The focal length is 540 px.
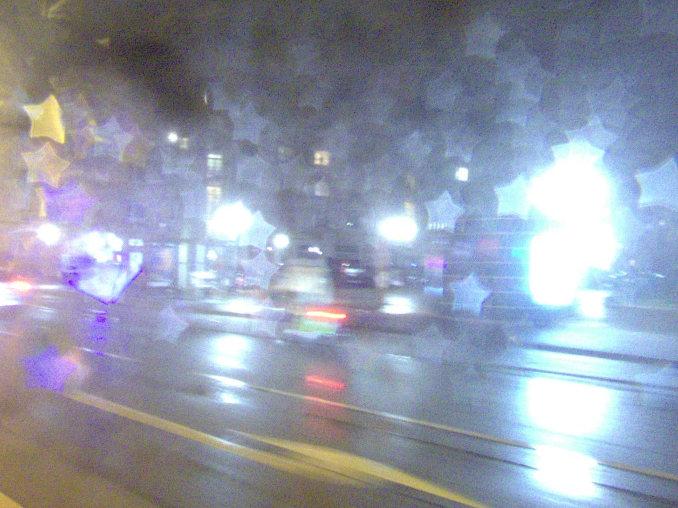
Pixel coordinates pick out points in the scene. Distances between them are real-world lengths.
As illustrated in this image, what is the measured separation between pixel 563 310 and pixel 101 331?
39.9 ft

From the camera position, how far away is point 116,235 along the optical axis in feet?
140

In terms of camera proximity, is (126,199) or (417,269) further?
(417,269)

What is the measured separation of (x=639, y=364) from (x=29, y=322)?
1455cm

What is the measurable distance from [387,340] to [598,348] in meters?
4.25

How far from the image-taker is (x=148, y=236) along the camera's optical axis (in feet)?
145

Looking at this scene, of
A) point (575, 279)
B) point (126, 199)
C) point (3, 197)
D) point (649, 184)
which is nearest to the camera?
point (575, 279)

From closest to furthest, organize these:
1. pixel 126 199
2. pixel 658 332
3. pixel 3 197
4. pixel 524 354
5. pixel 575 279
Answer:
pixel 524 354 < pixel 658 332 < pixel 575 279 < pixel 126 199 < pixel 3 197

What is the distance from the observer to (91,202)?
137 ft

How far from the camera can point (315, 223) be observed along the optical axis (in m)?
52.6

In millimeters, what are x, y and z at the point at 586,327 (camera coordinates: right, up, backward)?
(5893, -1727, -13494)

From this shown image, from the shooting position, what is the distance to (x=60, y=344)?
433 inches

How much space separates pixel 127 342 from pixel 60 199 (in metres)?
39.0

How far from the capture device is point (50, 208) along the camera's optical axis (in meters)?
48.3

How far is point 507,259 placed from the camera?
1401cm

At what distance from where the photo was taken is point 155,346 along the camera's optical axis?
437 inches

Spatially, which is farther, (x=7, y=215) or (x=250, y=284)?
(x=7, y=215)

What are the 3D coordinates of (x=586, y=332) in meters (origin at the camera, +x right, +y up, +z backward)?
(5.57, -1.74, -12.77)

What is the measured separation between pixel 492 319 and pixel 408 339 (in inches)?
105

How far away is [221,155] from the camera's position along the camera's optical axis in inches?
1882

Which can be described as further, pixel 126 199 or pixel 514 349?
pixel 126 199

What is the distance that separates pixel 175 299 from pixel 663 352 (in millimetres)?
18416

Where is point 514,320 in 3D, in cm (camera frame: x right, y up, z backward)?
(435, -161, -1387)
